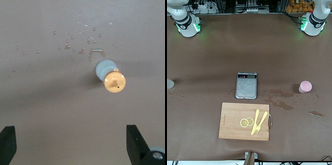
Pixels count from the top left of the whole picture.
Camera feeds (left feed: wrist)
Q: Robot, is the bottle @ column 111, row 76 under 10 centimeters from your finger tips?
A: no
